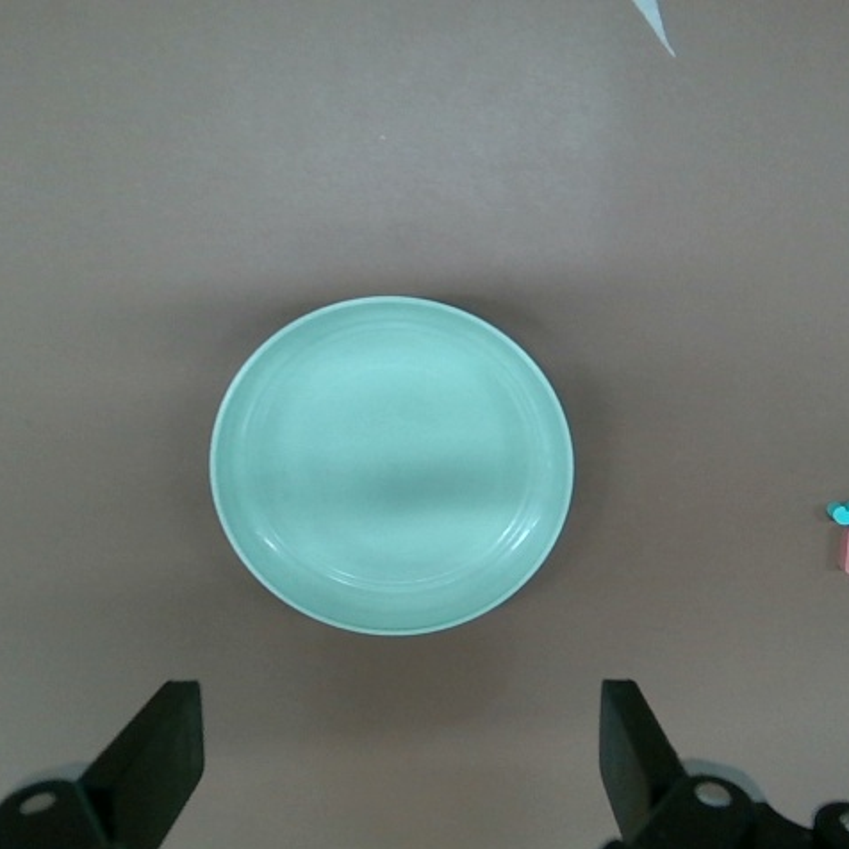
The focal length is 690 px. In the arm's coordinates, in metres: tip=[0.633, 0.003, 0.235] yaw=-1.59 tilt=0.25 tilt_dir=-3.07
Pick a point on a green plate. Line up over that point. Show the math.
Green plate: pixel (391, 445)
Going straight down, the gripper lands at: (417, 408)
Error right in the image ≈ -0.015 m
Error up in the image ≈ -0.021 m
Image right, in the arm's axes = (cos(yaw), sin(yaw)) = (cos(-1.59), sin(-1.59)) = (-0.019, -1.000)
Image up, in the arm's axes = (-sin(yaw), cos(yaw)) = (1.000, -0.019)
Move = error right · image right + error up · image up = -0.015 · (-0.019, -1.000) + (-0.021) · (1.000, -0.019) = (-0.021, 0.015) m
Target = tip + move = (0.633, 0.003) + (-0.021, 0.015) = (0.612, 0.018) m
Distance to move = √((-0.021)² + 0.015²) = 0.026 m
Lined up before the move (within 0.02 m)? 0.026 ≥ 0.02, so no
